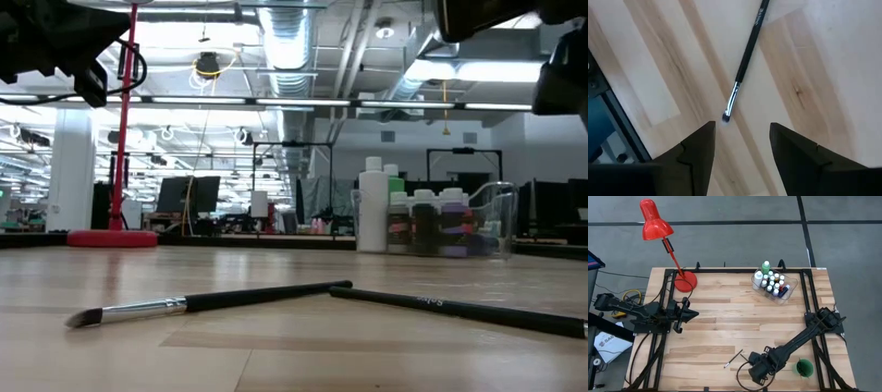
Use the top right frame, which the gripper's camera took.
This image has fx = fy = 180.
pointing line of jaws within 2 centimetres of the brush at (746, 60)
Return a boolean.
false
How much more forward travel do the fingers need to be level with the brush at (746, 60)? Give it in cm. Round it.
5 centimetres
